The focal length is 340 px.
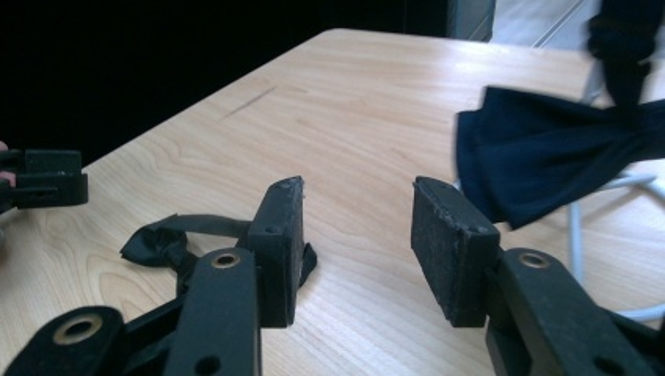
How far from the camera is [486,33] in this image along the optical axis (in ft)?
5.876

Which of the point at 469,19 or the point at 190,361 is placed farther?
the point at 469,19

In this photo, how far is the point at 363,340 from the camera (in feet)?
0.592

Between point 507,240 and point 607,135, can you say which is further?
point 507,240

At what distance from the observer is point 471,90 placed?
349mm

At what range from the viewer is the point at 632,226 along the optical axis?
20.2cm

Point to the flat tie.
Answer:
[168,238]

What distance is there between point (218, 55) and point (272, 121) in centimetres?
90.4

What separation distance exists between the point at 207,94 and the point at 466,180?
3.872ft

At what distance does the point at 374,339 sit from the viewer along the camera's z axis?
18.0cm

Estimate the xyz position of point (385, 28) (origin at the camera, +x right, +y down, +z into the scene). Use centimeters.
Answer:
(20.6, -61.4, 131.4)

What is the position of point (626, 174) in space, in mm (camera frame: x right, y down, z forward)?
(195, -9, 223)

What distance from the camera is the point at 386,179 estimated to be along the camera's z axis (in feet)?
0.886

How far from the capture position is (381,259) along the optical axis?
0.708 feet

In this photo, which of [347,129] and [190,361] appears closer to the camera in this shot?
[190,361]

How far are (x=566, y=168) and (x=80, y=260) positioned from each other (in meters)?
0.318

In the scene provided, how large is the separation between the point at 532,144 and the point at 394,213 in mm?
133

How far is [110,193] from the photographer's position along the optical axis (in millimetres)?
324
